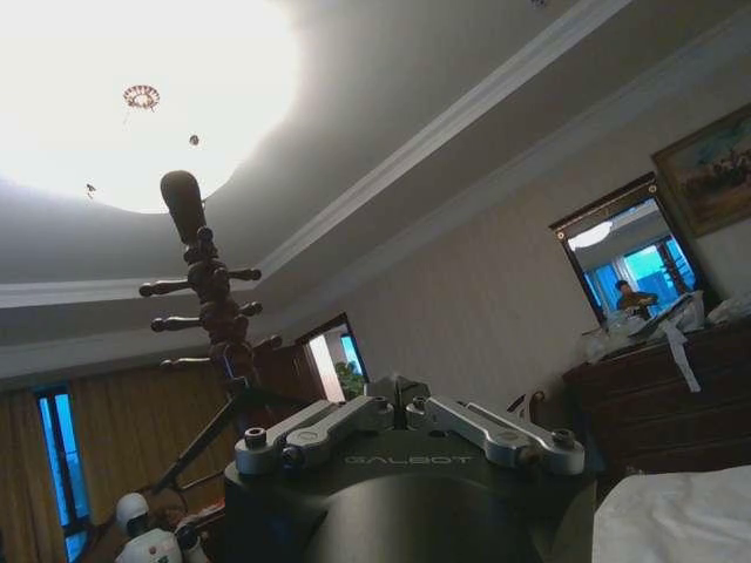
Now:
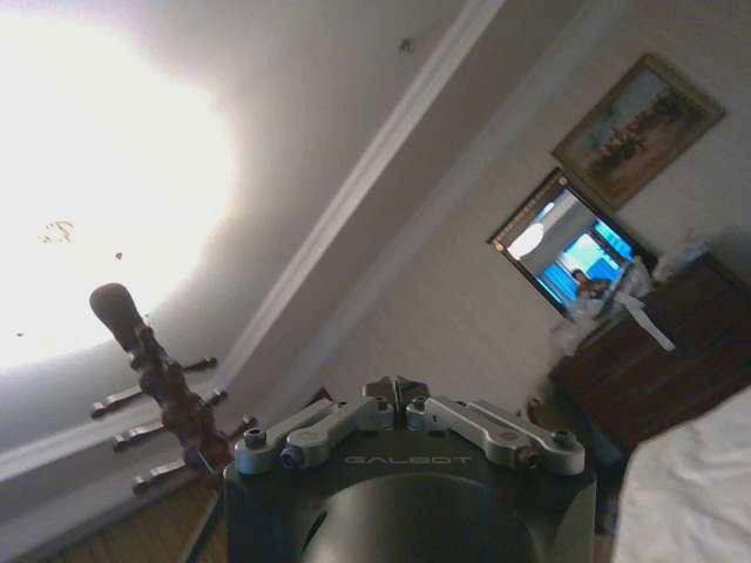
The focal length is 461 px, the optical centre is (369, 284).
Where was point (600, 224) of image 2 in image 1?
[672, 241]
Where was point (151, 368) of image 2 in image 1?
[202, 266]
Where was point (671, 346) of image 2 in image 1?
[697, 388]
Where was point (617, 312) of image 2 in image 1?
[656, 338]
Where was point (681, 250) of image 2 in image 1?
[748, 300]
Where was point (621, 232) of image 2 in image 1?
[692, 260]
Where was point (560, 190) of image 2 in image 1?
[646, 197]
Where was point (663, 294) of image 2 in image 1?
[710, 337]
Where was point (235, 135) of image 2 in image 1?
[335, 47]
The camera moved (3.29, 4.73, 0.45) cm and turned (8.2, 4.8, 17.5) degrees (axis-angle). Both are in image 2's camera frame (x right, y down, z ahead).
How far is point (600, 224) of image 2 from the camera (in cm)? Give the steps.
Same point in image 1: (672, 241)
Lens distortion: small
With the camera's turn undone = (672, 241) rotated by (-8.2, -4.8, -17.5) degrees = (601, 229)
Parallax in y = 229 - 224 = 5 px, too small to triangulate
Depth ~ 318.4 cm
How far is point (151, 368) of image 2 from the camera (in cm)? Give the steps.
Same point in image 1: (202, 266)
Lens distortion: small
With the camera's turn undone = (202, 266) rotated by (-8.2, -4.8, -17.5) degrees = (168, 391)
Parallax in y = 391 - 368 = 23 px
Pixels from centre = 391 - 284 = 107 px
Depth = (focal length * move down - pixels from centre * move ahead) / parallax = (461 * 4.73 - 107 * 0.45) / 23 = (2180.53 - 48.15) / 23 = 2132.38 / 23 = 92.7 cm
